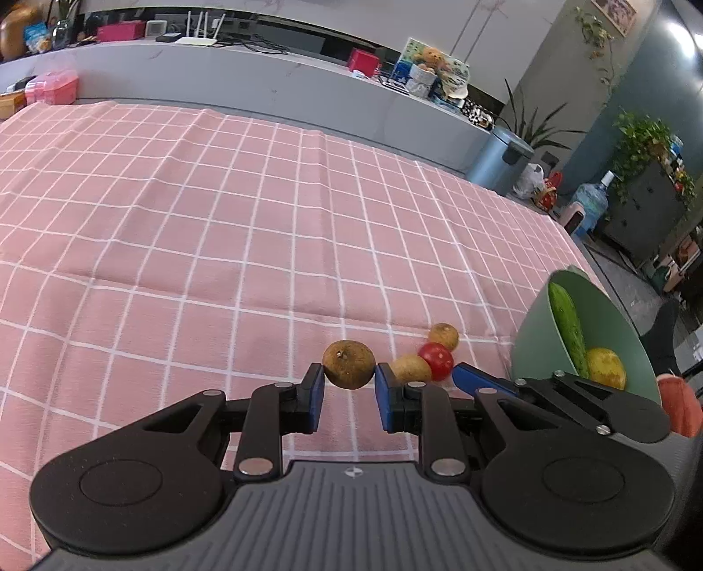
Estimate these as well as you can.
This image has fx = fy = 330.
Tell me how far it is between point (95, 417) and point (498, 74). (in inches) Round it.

About 84 inches, straight-line.

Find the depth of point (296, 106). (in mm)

Somewhere near 1365 millimetres.

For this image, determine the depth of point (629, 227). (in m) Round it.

2.05 metres, roughly.

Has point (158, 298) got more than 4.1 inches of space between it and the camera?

yes

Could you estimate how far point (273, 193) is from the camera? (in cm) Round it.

I'd say 31 centimetres.

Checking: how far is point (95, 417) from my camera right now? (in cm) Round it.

Roughly 13 centimetres.

